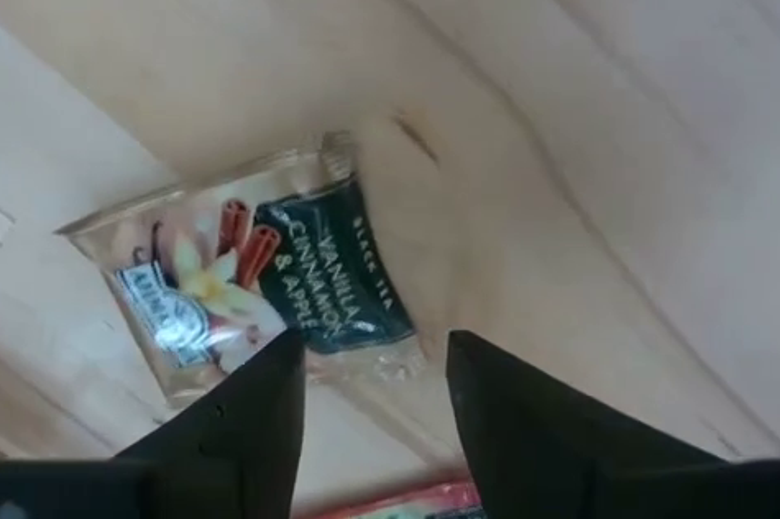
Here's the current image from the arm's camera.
Which gripper-frame move puts the fingers right at the pale beige tea sachet @ (250,278)? (Unit: cm) Use a full sentence. Answer: My fingers reach the pale beige tea sachet @ (250,278) once I move 2.8 cm to the left, 0.6 cm up and 2.2 cm forward.
